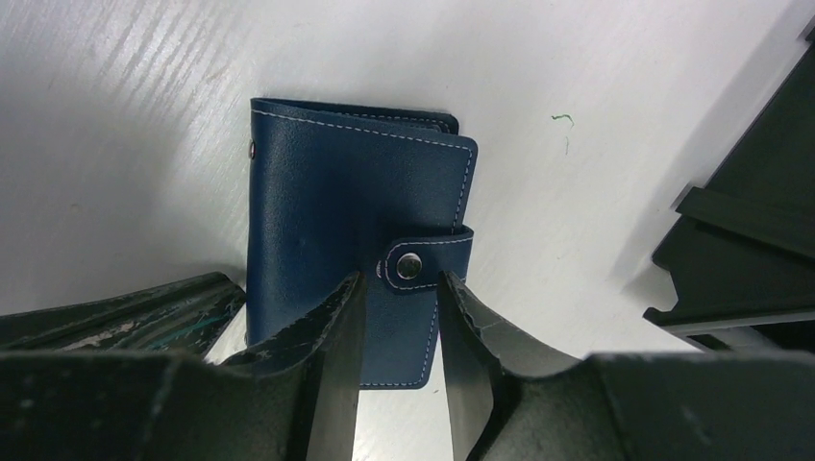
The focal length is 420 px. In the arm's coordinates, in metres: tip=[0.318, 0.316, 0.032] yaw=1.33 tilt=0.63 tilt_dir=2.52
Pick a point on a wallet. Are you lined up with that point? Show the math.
Wallet: at (360, 170)
Where the gripper would land if it went straight down: (400, 278)
Gap right in the picture ≈ -0.012 m
Gap up in the picture ≈ 0.038 m
Picture right, in the arm's axes = (cos(yaw), sin(yaw)) = (cos(1.33), sin(1.33)) = (0.238, 0.971)
Picture up, in the arm's axes = (-sin(yaw), cos(yaw)) = (-0.971, 0.238)
Move = gap right × picture right + gap up × picture up = -0.012 × (0.238, 0.971) + 0.038 × (-0.971, 0.238) = (-0.040, -0.003) m
Target = tip + move = (0.318, 0.316) + (-0.040, -0.003) = (0.278, 0.313) m
Distance to move = √((-0.040)² + (-0.003)²) = 0.040 m
Lined up (within 0.02 m)? 0.040 ≥ 0.02, so no
